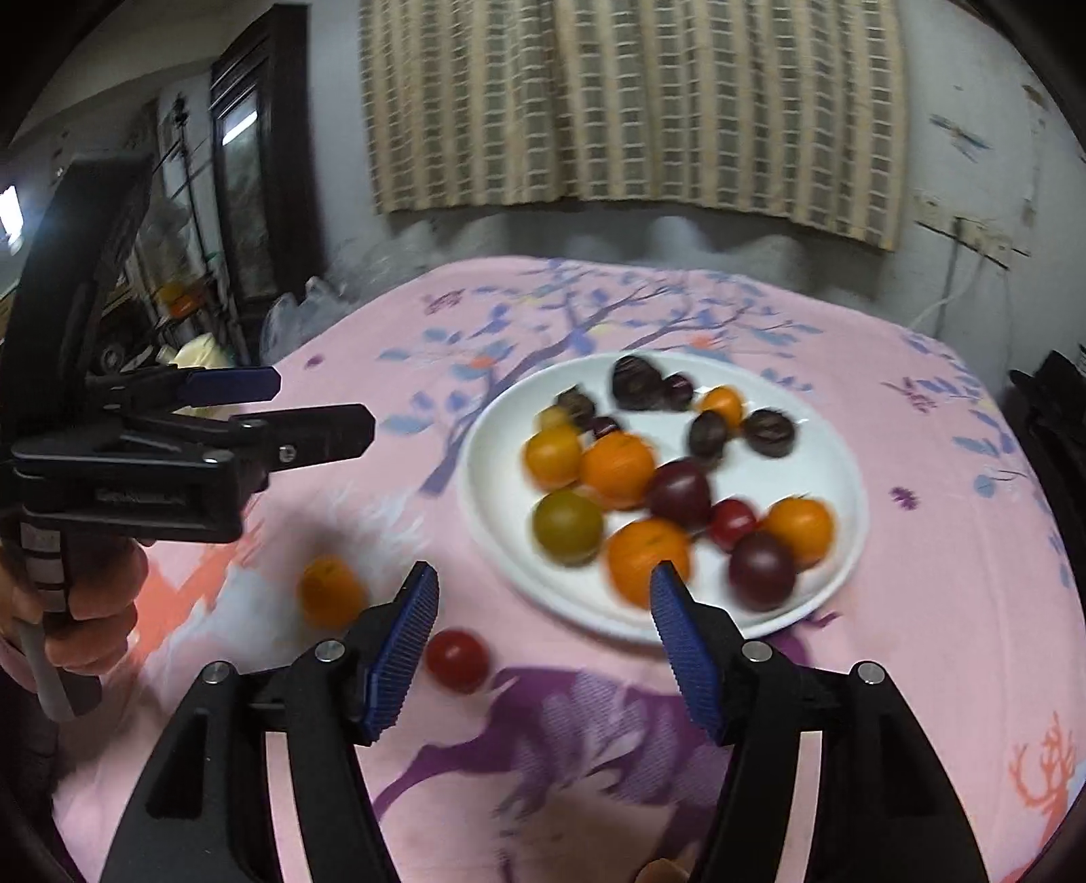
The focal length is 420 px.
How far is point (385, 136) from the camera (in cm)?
90.3
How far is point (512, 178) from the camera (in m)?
0.81
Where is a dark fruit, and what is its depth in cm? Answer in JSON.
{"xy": [677, 494], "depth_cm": 20.4}
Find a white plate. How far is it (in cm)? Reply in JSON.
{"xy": [499, 498], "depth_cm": 25.1}
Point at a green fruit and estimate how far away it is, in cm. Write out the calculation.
Location: (567, 522)
Opposite edges: (551, 558), (584, 496)
Apparent size = √((584 − 551)² + (558 − 496)²) = 70 px
True size ≈ 3.5 cm
Distance = focal length × true size ÷ apparent size = 420 × 3.5 ÷ 70 = 21.0 cm
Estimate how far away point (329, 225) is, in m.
1.26
